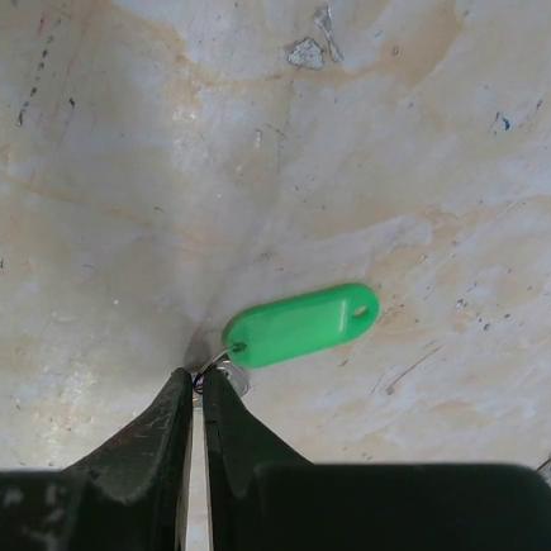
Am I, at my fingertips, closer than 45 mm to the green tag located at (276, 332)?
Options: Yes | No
Yes

